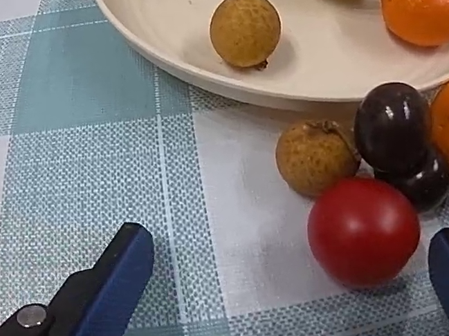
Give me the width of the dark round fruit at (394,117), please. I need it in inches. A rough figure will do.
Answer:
1 inch
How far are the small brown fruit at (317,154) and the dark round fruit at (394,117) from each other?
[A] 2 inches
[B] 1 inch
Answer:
[B] 1 inch
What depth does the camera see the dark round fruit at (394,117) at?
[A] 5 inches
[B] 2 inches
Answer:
[A] 5 inches
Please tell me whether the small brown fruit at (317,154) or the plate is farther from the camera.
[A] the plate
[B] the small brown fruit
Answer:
[A] the plate
